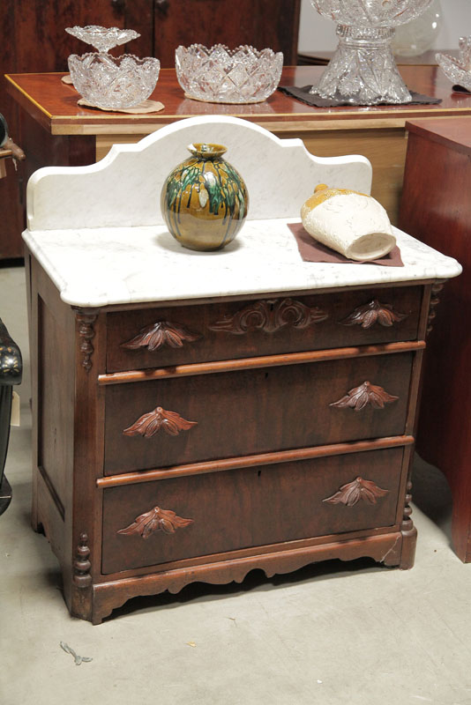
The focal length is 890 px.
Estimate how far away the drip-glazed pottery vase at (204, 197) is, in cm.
185.2
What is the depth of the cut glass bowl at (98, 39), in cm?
235.9
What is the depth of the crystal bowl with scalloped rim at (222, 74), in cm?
230.9
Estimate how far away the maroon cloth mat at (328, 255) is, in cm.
192.6
